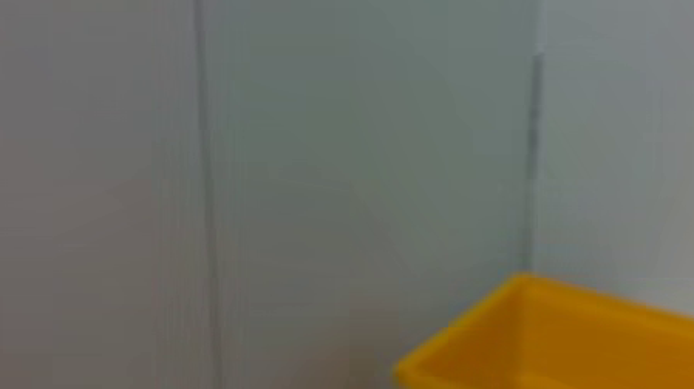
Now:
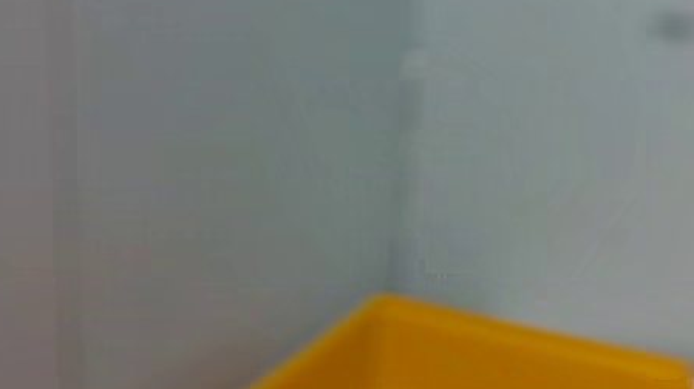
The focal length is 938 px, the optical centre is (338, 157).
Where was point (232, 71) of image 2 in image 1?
[365, 42]
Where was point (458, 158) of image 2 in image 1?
[584, 139]
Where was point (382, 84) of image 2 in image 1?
[509, 59]
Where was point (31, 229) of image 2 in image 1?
[170, 195]
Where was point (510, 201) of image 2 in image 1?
[639, 186]
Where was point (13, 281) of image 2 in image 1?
[151, 248]
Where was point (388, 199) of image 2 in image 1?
[509, 180]
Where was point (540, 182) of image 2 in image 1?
[673, 168]
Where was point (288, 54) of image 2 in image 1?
[419, 26]
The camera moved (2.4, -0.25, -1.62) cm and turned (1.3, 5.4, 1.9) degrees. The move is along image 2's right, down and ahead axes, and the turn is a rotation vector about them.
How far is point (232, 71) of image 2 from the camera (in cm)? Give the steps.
Same point in image 1: (365, 42)
Lens distortion: small
With the camera's turn undone = (365, 42) rotated by (-1.3, -5.4, -1.9) degrees = (273, 64)
Shift in x = 273 - 232 = 41 px
Pixels from centre = 273 - 338 = -65 px
Depth = (focal length * move right - pixels from centre * move ahead) / shift = (938 * 2.4 - (-65) * (-1.62)) / 41 = (2251.2 - 105.3) / 41 = 2145.9 / 41 = 52.3 cm
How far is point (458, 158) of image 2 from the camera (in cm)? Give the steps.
Same point in image 1: (584, 139)
Lens distortion: small
With the camera's turn undone = (584, 139) rotated by (-1.3, -5.4, -1.9) degrees = (491, 154)
Shift in x = 491 - 458 = 33 px
Pixels from centre = 491 - 338 = 153 px
Depth = (focal length * move right - pixels from centre * move ahead) / shift = (938 * 2.4 - 153 * (-1.62)) / 33 = (2251.2 - (-247.86)) / 33 = 2499.06 / 33 = 75.7 cm
